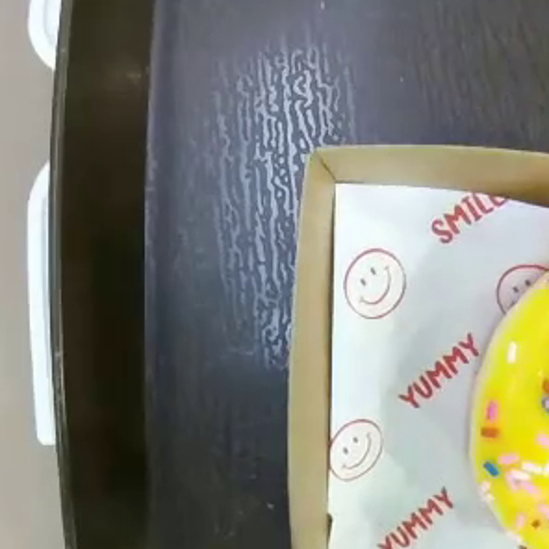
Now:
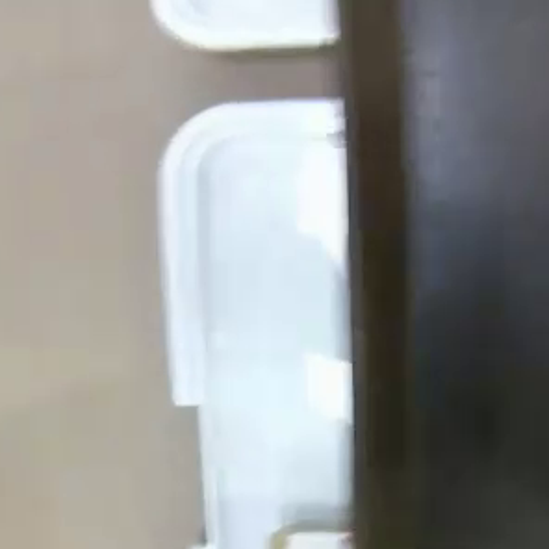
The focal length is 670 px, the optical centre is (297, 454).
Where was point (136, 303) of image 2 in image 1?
[4, 343]
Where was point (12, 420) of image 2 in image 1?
out of view
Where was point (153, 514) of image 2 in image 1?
out of view
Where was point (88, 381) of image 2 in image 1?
out of view
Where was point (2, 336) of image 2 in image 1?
out of view
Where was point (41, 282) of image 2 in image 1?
out of view
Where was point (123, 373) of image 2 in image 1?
out of view
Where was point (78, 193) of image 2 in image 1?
out of view
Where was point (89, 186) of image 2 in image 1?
out of view
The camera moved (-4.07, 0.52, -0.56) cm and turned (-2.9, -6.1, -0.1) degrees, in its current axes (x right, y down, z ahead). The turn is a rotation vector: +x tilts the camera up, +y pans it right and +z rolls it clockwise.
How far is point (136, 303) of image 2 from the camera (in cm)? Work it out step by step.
Same point in image 1: (4, 343)
Lens distortion: too large to triangulate
Depth by eye ≈ 41.7 cm
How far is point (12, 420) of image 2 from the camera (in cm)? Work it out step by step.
Same point in image 1: out of view, so can't triangulate
Depth by eye ≈ 45.8 cm
